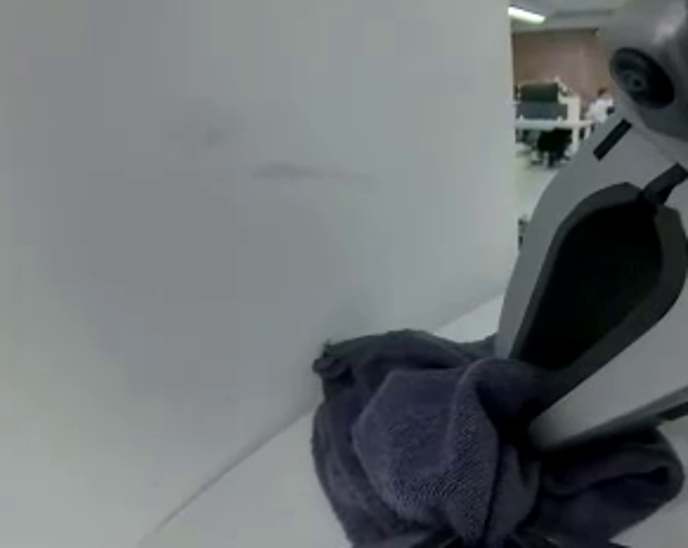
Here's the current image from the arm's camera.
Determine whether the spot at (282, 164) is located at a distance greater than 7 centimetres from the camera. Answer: Yes
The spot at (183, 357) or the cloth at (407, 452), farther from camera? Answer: The spot at (183, 357) is further.
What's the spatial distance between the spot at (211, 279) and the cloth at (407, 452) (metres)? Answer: The distance is about 0.090 metres.
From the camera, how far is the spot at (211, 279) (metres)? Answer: The depth is 0.134 metres.
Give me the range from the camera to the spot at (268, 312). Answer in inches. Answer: Looks like 5.9 inches.
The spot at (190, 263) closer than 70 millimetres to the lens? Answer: No
